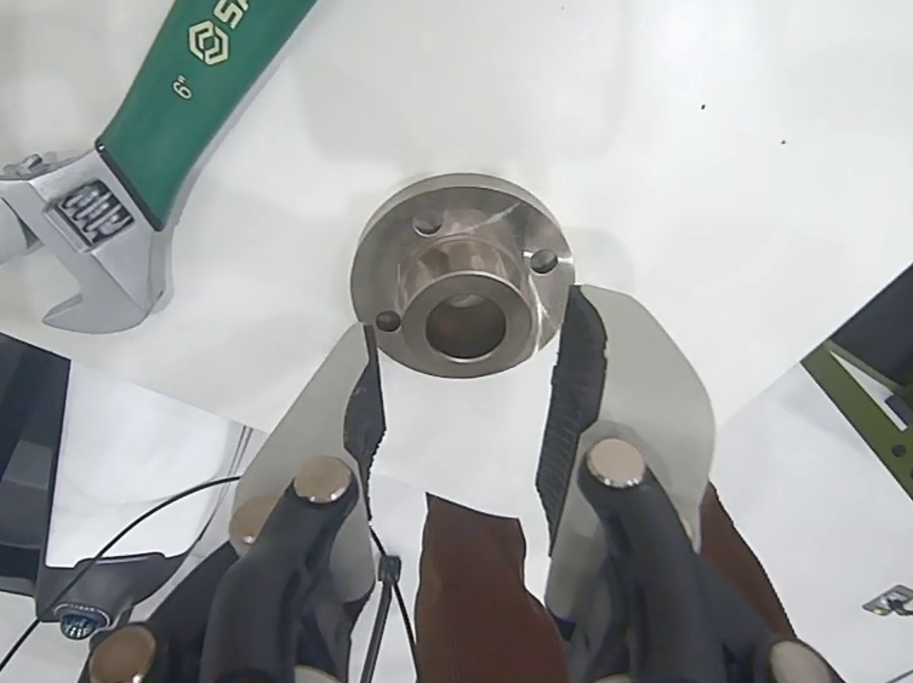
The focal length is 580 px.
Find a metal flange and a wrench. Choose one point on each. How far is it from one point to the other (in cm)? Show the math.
Metal flange: at (460, 280), depth ≈ 12.5 cm
Wrench: at (254, 0), depth ≈ 10.1 cm
Difference across the image ≈ 5.9 cm
Depth difference = 12.5 - 10.1 = 2.4 cm
Total distance = √(difference across the image² + depth difference²) = √(5.9² + 2.4²) = 6.4 cm
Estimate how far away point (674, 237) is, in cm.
14.4
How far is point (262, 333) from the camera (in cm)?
15.4
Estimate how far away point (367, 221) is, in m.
0.137
